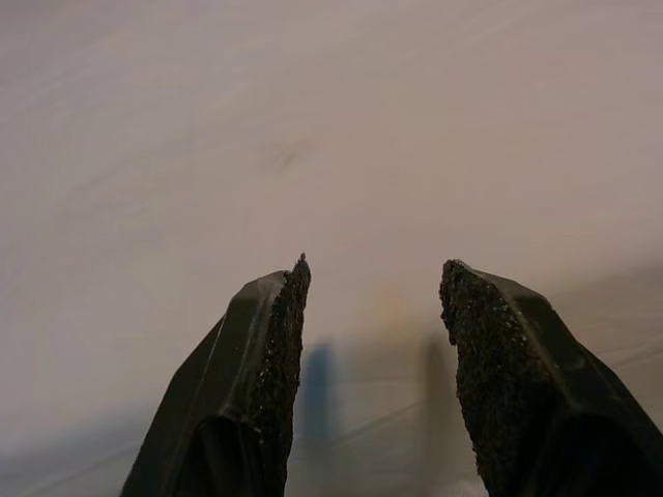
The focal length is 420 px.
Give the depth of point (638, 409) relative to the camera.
I'd say 5.9 cm.
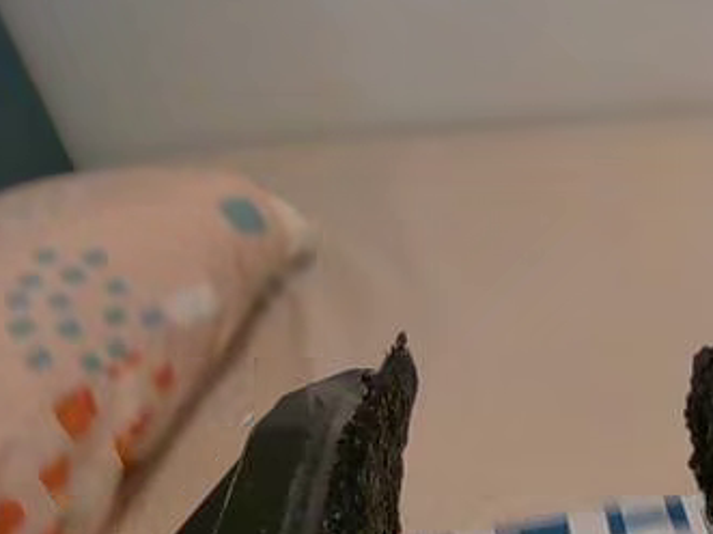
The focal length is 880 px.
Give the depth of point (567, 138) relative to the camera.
I'd say 88.4 cm.
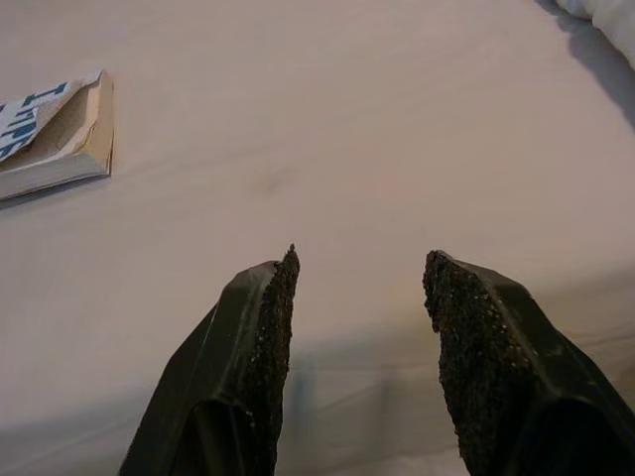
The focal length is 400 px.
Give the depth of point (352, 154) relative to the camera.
I'd say 27.2 cm.
